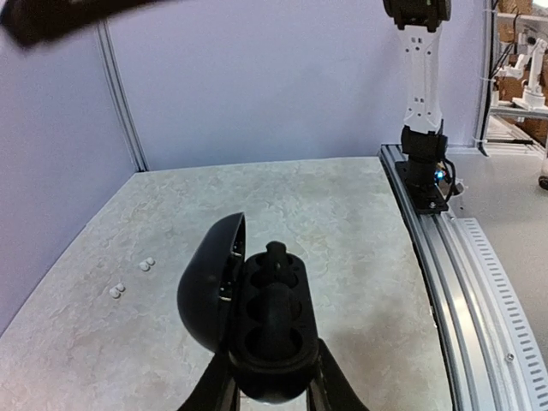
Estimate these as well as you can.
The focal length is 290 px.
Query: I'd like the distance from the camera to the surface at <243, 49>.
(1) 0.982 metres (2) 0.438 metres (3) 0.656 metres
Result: (3) 0.656 metres
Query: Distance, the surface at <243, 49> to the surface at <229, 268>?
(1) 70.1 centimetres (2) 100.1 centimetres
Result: (1) 70.1 centimetres
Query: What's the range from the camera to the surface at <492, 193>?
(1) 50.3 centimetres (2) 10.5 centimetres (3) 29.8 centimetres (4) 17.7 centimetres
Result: (1) 50.3 centimetres
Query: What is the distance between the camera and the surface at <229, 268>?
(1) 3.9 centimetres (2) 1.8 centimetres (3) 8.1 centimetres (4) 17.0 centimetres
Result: (3) 8.1 centimetres
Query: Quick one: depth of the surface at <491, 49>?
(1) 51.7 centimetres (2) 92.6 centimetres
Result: (1) 51.7 centimetres
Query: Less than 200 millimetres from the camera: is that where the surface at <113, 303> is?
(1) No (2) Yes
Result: (1) No
